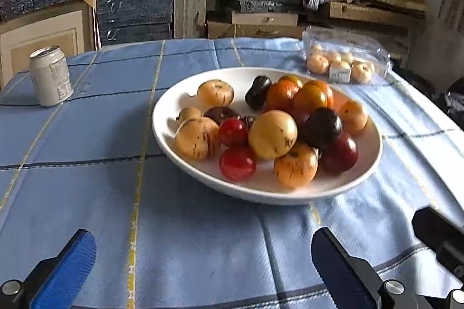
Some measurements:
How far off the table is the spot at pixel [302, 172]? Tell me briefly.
It's 3.0 centimeters up.
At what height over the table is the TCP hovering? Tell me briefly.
The drop is 7.6 centimeters.
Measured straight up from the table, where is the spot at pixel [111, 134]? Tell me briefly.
Its height is 0.0 centimeters.
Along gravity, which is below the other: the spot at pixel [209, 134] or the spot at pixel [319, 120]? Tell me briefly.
The spot at pixel [209, 134] is lower.
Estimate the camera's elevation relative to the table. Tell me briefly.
The camera is at 18.7 centimeters.
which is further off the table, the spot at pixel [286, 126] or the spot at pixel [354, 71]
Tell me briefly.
It's the spot at pixel [286, 126].
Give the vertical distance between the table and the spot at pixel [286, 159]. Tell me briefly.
It's 3.5 centimeters up.
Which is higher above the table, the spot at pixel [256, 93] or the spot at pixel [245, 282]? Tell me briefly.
The spot at pixel [256, 93] is higher.
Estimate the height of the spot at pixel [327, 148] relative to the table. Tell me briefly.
Its height is 3.8 centimeters.
